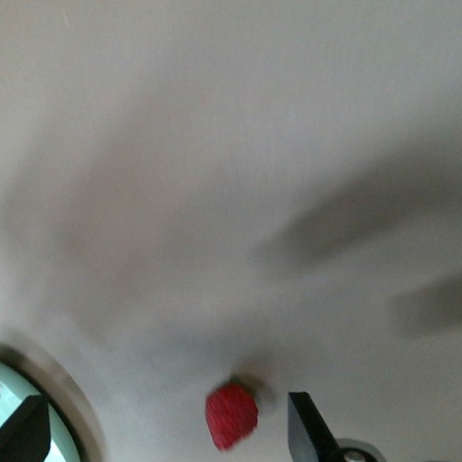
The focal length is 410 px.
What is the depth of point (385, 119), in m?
0.143
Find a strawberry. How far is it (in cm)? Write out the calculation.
Position in the image: (231, 410)
Edge pixels: (217, 387), (242, 438)
Size in pixels = sqrt((242 - 217)^2 + (438 - 387)^2) = 57 px
True size: about 3.2 cm
Distance from the camera = focal length * true size / size in pixels = 410 * 3.2 / 57 = 23.0 cm
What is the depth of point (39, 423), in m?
0.138
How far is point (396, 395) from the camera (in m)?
0.187
